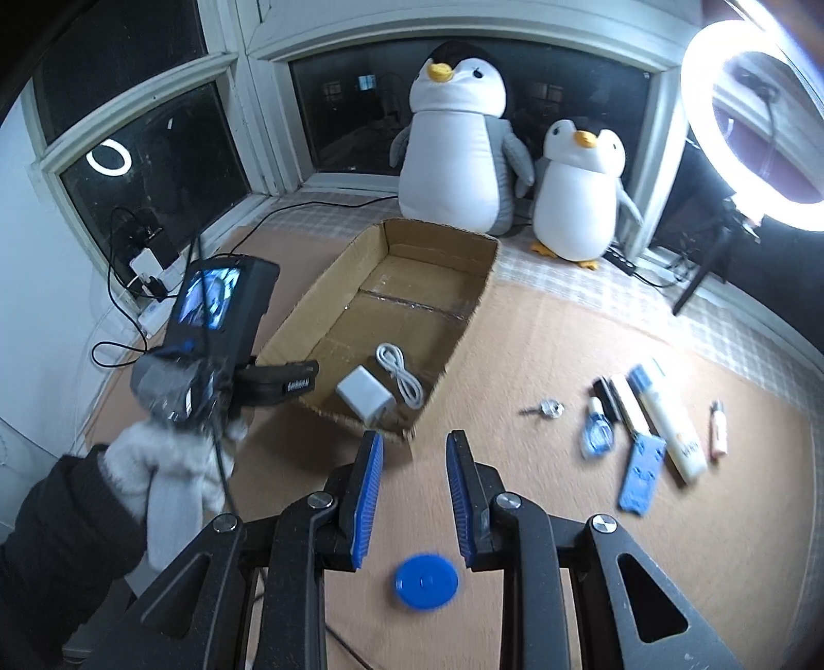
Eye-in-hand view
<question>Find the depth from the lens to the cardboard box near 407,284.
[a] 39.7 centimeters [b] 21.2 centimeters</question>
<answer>a</answer>
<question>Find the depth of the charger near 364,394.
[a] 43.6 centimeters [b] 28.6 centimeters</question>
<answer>b</answer>
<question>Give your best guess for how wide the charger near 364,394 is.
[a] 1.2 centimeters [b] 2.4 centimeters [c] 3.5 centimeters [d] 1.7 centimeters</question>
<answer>c</answer>
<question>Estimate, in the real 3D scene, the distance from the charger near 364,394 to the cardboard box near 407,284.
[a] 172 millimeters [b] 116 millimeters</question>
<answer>a</answer>
